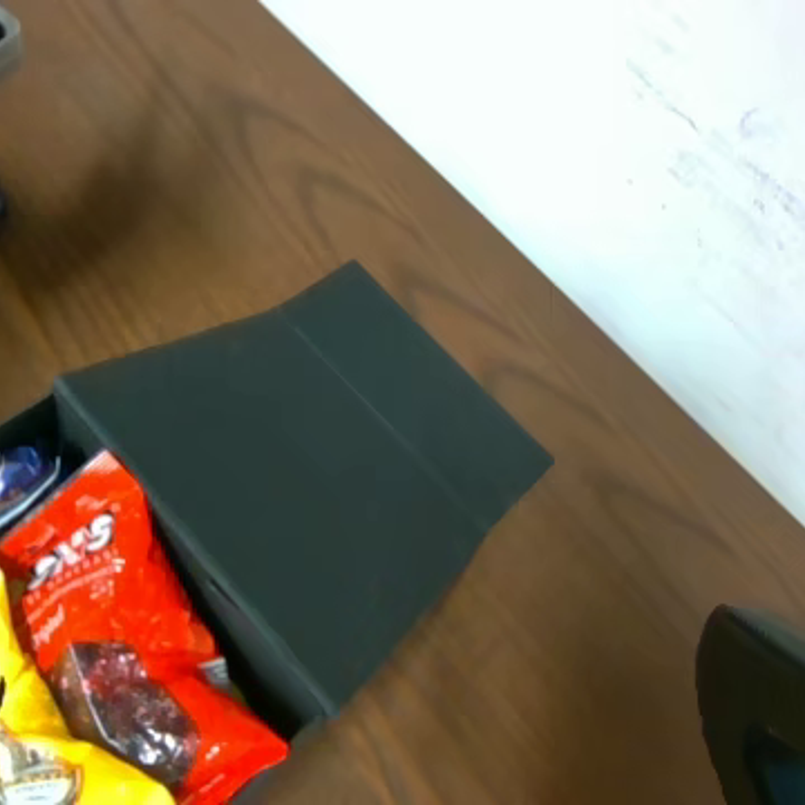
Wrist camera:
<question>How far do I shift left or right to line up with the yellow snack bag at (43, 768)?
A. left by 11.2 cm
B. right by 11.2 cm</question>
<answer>A</answer>
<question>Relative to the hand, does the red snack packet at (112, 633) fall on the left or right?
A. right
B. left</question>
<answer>B</answer>
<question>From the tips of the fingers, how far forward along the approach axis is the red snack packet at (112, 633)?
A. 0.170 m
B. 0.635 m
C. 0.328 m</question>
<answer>A</answer>
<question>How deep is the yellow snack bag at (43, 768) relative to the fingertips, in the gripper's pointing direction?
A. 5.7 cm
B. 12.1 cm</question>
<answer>B</answer>
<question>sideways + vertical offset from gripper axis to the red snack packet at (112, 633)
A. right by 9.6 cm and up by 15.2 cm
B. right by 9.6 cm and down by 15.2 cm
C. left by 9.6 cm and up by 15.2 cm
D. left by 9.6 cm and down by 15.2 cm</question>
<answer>D</answer>
